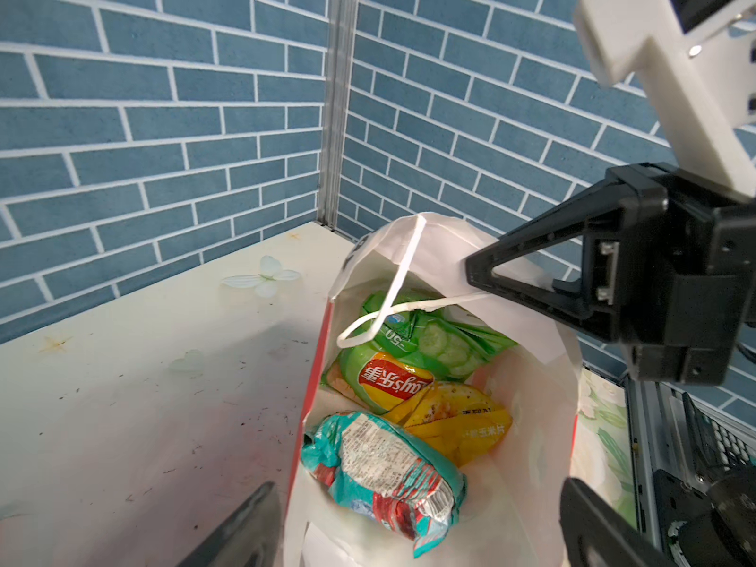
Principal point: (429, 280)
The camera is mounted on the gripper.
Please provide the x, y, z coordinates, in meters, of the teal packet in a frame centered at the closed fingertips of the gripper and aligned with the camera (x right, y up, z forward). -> -0.020, -0.057, 0.126
